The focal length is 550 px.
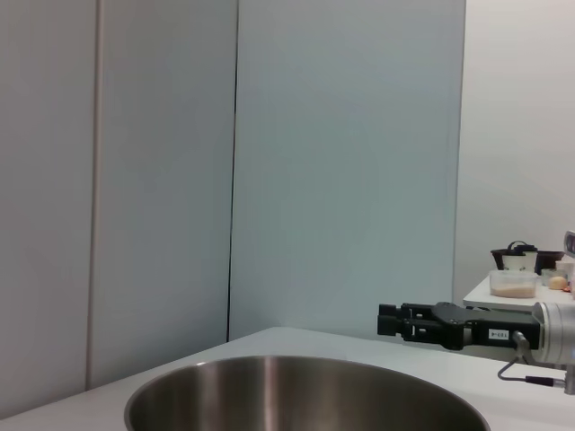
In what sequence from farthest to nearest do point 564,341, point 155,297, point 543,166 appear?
point 543,166 → point 155,297 → point 564,341

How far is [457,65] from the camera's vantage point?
32.65 inches

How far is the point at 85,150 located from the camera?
61.0 centimetres

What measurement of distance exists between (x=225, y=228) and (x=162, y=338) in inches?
9.78

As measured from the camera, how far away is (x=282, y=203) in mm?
949

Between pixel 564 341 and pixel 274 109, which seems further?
pixel 274 109

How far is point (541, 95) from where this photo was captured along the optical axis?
2.368 m

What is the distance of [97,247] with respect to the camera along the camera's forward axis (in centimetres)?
63.8

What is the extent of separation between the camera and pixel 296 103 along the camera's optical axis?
932 millimetres

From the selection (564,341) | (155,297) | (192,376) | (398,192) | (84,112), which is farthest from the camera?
(398,192)

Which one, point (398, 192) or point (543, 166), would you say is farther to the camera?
point (543, 166)

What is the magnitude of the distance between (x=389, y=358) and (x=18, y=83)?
57.1 centimetres

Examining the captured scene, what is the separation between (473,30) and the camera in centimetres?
246.7

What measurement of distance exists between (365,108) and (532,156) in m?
1.780

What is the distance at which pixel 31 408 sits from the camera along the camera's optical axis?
0.565 m

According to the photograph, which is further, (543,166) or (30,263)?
(543,166)

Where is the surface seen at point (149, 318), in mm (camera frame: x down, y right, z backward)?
(138, -180, -750)

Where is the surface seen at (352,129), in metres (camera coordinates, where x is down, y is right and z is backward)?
(-0.144, 0.117, -0.896)

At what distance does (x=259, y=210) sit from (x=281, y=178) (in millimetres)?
71

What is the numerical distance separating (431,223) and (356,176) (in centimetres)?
14.1

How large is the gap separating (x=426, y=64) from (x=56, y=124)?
1.808ft

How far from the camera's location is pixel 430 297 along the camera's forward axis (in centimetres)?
85.6

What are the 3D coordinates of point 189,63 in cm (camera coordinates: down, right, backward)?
(-22.8, -13.6, -81.0)
